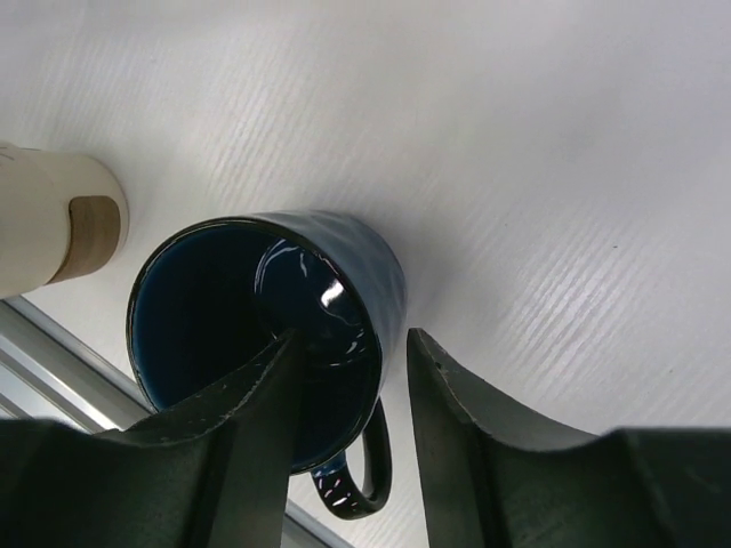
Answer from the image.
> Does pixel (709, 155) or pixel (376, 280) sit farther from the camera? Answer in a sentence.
It would be pixel (709, 155).
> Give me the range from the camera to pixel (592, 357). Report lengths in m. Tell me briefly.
0.200 meters from the camera.
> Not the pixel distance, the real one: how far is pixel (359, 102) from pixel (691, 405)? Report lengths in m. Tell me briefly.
Just about 0.200 meters.
